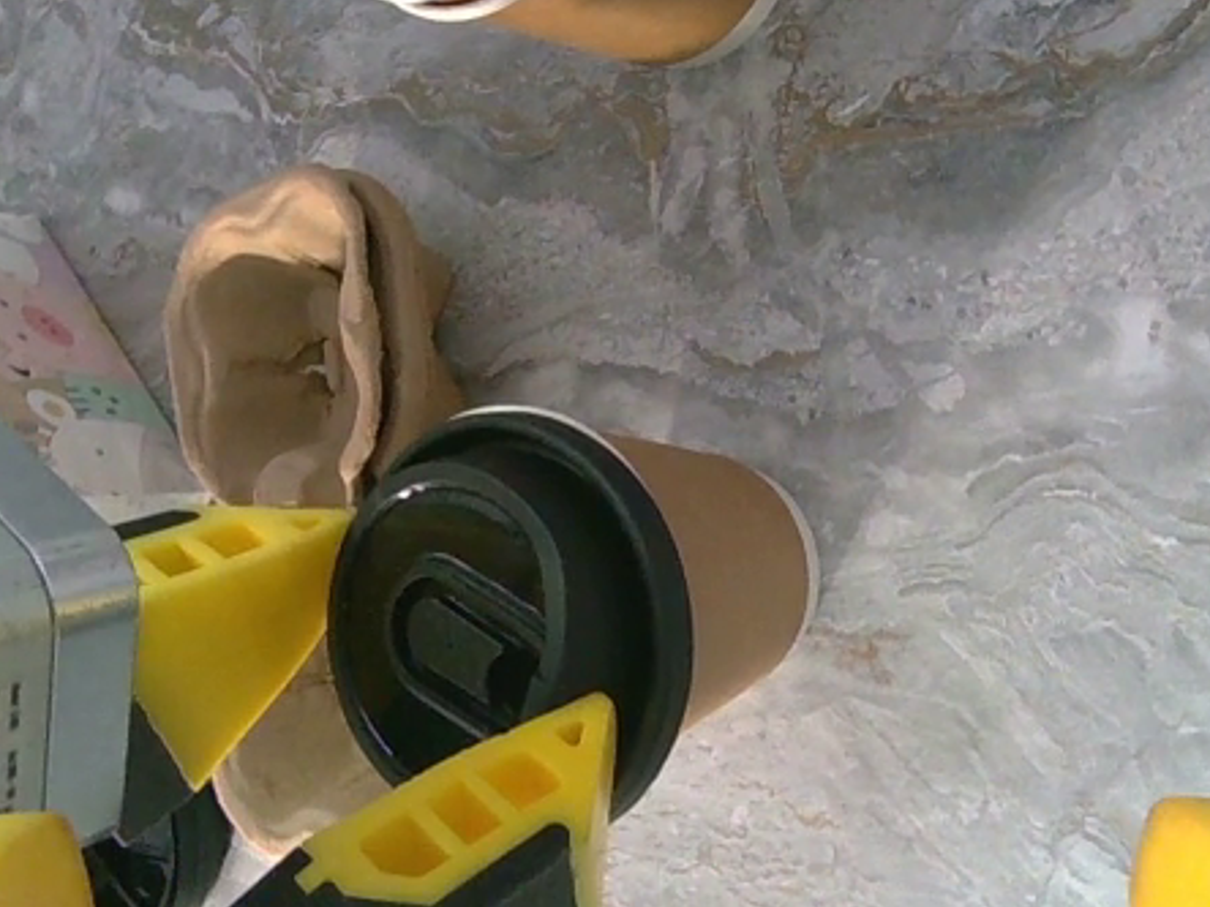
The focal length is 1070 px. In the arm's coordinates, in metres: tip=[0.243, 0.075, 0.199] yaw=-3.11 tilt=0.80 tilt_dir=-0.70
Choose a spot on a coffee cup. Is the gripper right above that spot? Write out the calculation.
Coffee cup: at (720, 559)
Spot straight below the gripper: (1110, 637)
Offset right in the image ≈ -0.061 m
Offset up in the image ≈ 0.020 m
Image right, in the arm's axes = (cos(yaw), sin(yaw)) = (cos(-3.11), sin(-3.11)) = (-1.000, -0.032)
Image up, in the arm's axes = (-sin(yaw), cos(yaw)) = (0.032, -1.000)
Move = offset right × image right + offset up × image up = -0.061 × (-1.000, -0.032) + 0.020 × (0.032, -1.000) = (0.062, -0.018) m
Target = tip + move = (0.243, 0.075) + (0.062, -0.018) = (0.305, 0.057) m
Distance to move = √(0.062² + (-0.018)²) = 0.065 m
Lined up (within 0.02 m)? 0.065 ≥ 0.02, so no
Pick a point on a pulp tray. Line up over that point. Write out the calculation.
Pulp tray: at (284, 333)
Spot straight below the gripper: (1110, 637)
Offset right in the image ≈ -0.258 m
Offset up in the image ≈ 0.096 m
Image right, in the arm's axes = (cos(yaw), sin(yaw)) = (cos(-3.11), sin(-3.11)) = (-1.000, -0.032)
Image up, in the arm's axes = (-sin(yaw), cos(yaw)) = (0.032, -1.000)
Move = offset right × image right + offset up × image up = -0.258 × (-1.000, -0.032) + 0.096 × (0.032, -1.000) = (0.261, -0.088) m
Target = tip + move = (0.243, 0.075) + (0.261, -0.088) = (0.504, -0.013) m
Distance to move = √(0.261² + (-0.088)²) = 0.275 m
Already lined up (within 0.02 m)? 0.275 ≥ 0.02, so no
